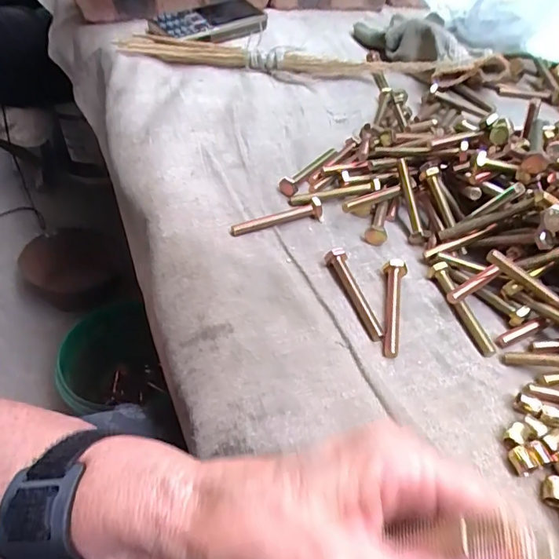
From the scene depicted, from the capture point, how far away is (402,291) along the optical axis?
294mm

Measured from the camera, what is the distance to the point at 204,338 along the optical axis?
0.867 ft

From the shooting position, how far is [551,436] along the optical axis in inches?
9.04

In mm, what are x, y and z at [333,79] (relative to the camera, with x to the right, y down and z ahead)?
(53, -198, 466)

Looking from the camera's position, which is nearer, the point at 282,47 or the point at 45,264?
the point at 282,47

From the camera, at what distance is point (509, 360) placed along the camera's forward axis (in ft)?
0.86

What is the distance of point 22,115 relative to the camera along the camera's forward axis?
92.8cm

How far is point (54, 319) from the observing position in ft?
2.88

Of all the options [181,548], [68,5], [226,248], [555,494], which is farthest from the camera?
[68,5]

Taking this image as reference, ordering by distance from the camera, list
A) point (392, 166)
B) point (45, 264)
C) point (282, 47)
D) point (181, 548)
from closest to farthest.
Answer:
point (181, 548) < point (392, 166) < point (282, 47) < point (45, 264)

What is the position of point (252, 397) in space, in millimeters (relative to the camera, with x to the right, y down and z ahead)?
(-14, 60, 238)

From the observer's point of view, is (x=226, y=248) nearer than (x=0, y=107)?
Yes

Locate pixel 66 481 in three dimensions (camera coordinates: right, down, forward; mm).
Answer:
(-84, 79, 184)

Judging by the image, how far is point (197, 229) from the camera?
1.039 feet

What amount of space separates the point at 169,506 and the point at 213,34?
47.1 cm

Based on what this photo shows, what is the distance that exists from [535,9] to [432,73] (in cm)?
13.8

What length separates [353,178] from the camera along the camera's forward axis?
1.142 feet

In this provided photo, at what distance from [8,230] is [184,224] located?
0.84 m

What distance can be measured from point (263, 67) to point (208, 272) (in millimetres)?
280

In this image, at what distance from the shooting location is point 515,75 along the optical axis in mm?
484

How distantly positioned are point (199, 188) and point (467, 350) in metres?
0.21

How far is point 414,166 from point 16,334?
817 millimetres
